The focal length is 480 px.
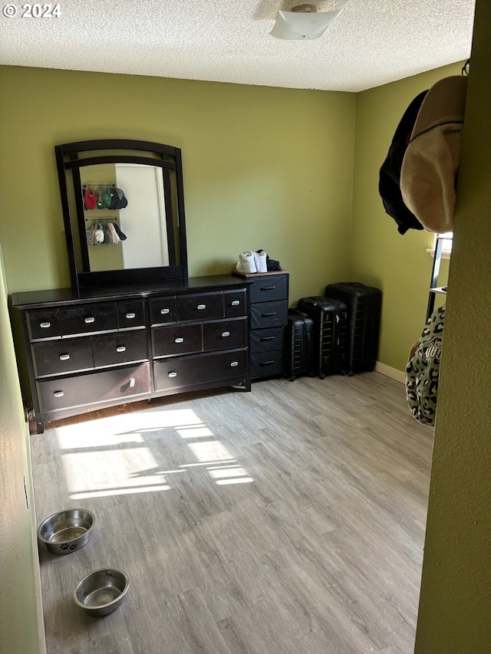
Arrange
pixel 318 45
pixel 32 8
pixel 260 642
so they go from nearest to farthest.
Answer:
pixel 260 642, pixel 32 8, pixel 318 45

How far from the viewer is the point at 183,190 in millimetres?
3811

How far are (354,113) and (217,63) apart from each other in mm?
1636

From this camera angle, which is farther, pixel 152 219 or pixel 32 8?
pixel 152 219

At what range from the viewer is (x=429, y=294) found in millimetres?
3705

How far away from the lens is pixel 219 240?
405 cm

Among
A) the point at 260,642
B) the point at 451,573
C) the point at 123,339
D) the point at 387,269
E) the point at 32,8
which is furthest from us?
the point at 387,269

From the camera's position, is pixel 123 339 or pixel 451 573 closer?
pixel 451 573

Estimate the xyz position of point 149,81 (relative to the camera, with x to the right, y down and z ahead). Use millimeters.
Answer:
(-709, -1822, 3545)

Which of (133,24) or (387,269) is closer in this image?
(133,24)

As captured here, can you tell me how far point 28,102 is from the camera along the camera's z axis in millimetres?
3256

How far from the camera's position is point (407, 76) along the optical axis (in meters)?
3.65

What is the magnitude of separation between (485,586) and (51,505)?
2254 millimetres

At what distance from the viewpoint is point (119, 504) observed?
2.54 metres

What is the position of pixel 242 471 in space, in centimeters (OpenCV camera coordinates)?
(-2, 85, 281)

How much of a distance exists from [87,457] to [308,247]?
265 centimetres

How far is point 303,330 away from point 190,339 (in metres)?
1.02

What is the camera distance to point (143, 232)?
12.1 feet

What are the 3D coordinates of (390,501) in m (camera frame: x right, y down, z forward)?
(0.77, 0.92, 2.52)

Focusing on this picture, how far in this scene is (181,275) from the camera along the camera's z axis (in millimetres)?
3904

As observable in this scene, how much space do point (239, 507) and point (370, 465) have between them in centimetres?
87

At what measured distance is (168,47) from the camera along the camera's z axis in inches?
111

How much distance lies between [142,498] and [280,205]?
108 inches
